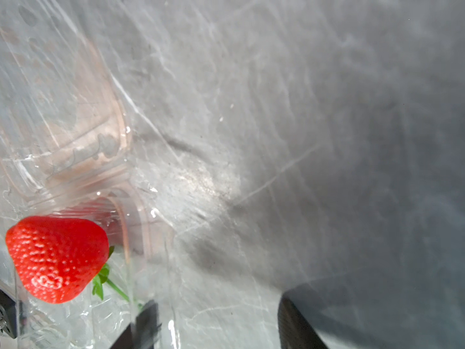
How far is the berry at (58, 257) displaced vertically from the end effector's aim, in the end effector frame? I need it in meters. Reply in plain English.
=> Approximately 0.016 metres up.
If the gripper were to line up with the berry at (58, 257), would it shift left or right? Reply in plain English.
=> Left.
If the gripper moves 0.03 metres in the direction it points, is it still short of the berry at (58, 257), or not?
=> No.
